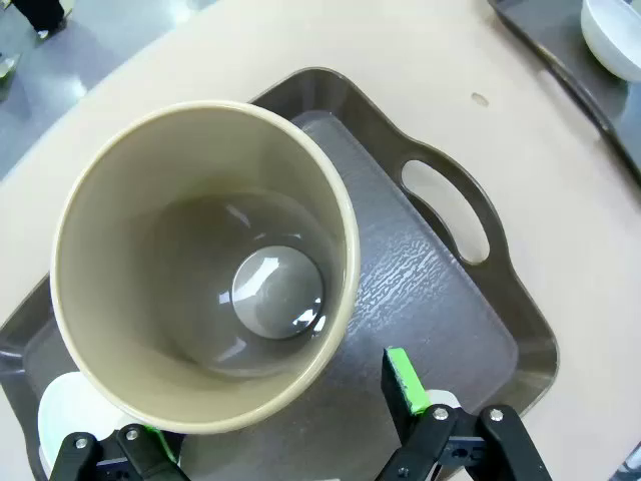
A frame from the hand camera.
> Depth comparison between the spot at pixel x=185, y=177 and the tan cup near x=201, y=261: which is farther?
The tan cup near x=201, y=261
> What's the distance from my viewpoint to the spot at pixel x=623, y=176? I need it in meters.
0.25 m
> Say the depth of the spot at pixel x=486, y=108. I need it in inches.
10 in
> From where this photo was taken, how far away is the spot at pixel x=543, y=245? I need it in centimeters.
24 cm
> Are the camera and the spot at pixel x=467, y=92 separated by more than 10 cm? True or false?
True
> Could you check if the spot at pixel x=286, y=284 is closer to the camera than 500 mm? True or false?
True
